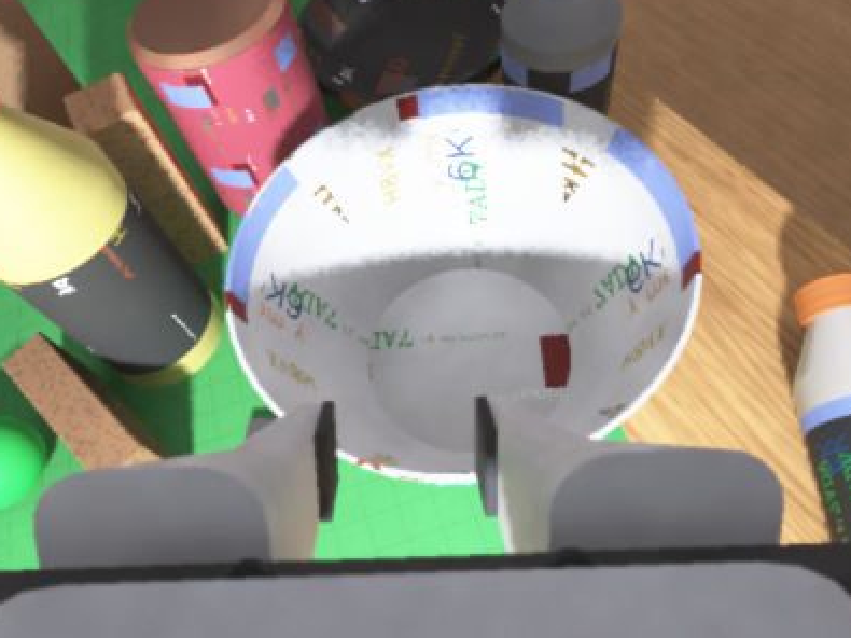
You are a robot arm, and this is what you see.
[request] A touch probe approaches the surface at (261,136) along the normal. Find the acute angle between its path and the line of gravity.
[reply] 90°
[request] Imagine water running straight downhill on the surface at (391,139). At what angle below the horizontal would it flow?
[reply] 74°
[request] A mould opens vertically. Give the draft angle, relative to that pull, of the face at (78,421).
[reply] 90°
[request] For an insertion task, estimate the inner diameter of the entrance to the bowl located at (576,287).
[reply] 0.158 meters
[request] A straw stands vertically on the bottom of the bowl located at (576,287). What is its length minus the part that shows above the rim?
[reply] 0.084 meters
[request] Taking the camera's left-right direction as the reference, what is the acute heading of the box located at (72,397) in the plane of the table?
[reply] 41°
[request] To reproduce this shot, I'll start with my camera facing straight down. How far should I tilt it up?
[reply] 30°
